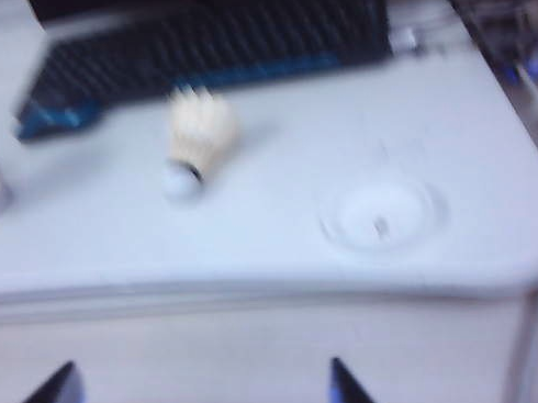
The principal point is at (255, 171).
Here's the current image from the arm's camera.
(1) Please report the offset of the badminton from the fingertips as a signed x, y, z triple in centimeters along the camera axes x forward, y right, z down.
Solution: (30.1, -3.8, -5.9)
